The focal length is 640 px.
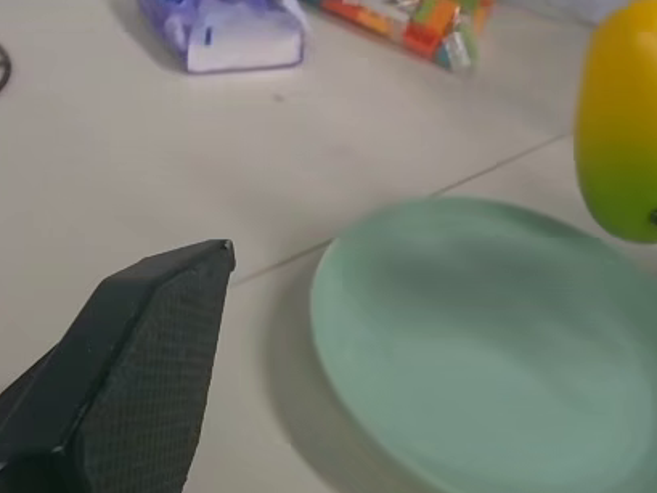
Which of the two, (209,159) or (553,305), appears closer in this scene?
(553,305)

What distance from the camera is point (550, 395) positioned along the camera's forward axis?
26.9cm

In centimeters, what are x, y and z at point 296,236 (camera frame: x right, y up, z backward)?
(-1.6, 0.5, -33.4)

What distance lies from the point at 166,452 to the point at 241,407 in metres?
0.176

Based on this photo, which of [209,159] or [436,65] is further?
[436,65]

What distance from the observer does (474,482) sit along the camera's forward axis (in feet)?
0.757

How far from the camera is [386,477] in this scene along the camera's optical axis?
23.2cm

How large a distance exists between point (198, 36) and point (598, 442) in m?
0.348

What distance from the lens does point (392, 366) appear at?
0.269m

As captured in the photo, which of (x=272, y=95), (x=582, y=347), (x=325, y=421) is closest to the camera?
(x=325, y=421)

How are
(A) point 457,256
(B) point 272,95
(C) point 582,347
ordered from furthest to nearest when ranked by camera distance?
(B) point 272,95 → (A) point 457,256 → (C) point 582,347

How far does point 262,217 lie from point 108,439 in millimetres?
280

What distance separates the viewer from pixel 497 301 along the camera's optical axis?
1.025ft

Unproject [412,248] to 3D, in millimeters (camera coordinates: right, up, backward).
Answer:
(44, -1, -330)

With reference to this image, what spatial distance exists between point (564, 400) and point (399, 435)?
0.079 m

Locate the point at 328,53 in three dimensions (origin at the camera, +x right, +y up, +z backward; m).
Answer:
(0.001, 0.160, -0.521)

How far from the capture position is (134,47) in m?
0.467

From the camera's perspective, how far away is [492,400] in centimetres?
26.4

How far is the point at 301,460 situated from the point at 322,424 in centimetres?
1.7

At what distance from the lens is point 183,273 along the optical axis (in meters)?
0.083

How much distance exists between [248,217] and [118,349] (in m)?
0.275

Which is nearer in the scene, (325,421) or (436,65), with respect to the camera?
(325,421)

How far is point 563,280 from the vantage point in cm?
33.1
